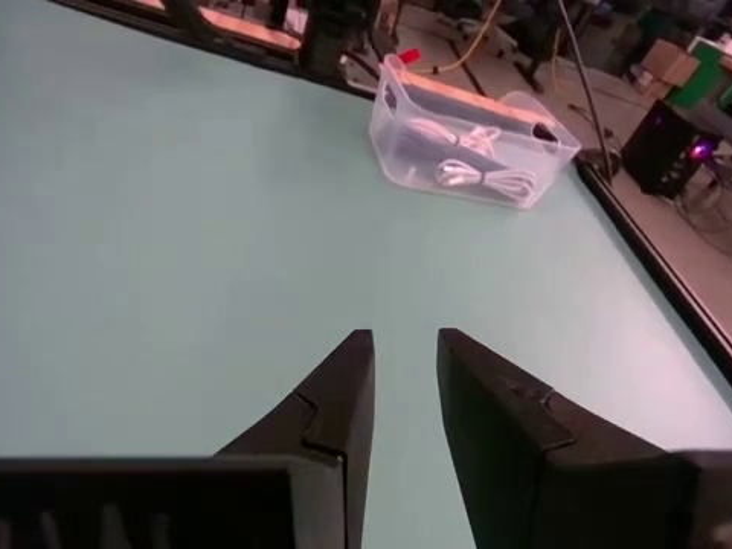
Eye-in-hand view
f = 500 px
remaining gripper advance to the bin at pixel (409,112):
0.38 meters.
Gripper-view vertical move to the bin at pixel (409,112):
Up.
